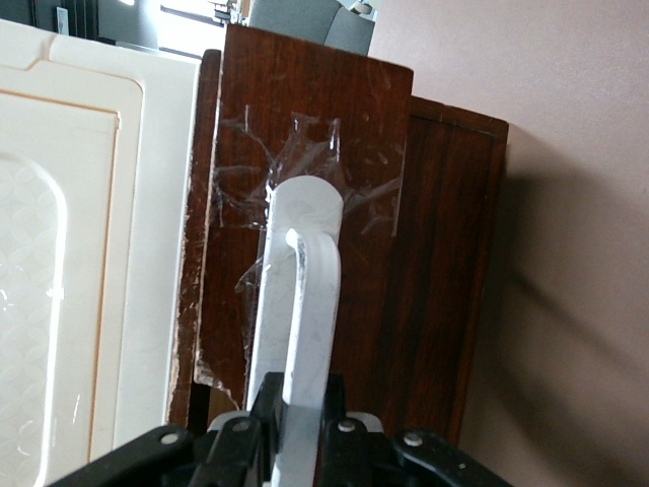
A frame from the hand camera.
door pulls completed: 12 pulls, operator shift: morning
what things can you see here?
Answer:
white handle, clear tape, dark brown wood, cream-white panel, black gripper, pinkish wall
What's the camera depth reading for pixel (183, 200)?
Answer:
roughly 0.23 m
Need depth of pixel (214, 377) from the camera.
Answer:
roughly 0.16 m
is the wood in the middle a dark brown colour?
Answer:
yes, the wood is dark reddish brown.
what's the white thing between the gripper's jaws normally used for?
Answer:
pulling something open
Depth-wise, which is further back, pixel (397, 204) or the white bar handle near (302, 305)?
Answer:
pixel (397, 204)
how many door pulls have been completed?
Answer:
12 pulls have been completed.
